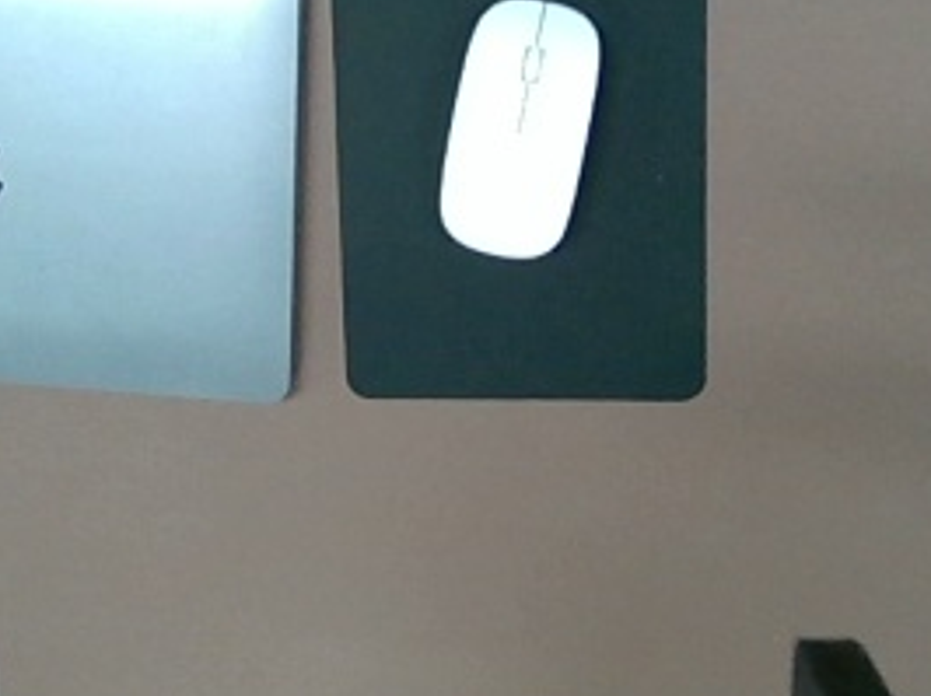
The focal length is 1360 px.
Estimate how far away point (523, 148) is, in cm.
58.4
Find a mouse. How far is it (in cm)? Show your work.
Pixel: (519, 131)
Opposite edges: (494, 258), (546, 1)
Size in pixels = sqrt((546 - 494)^2 + (258 - 1)^2) = 262 px
Physical size: about 11.3 cm
Depth = focal length * physical size / size in pixels = 1360 * 11.3 / 262 = 58.7 cm
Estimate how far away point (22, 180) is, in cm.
61.7
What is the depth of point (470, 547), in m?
0.634
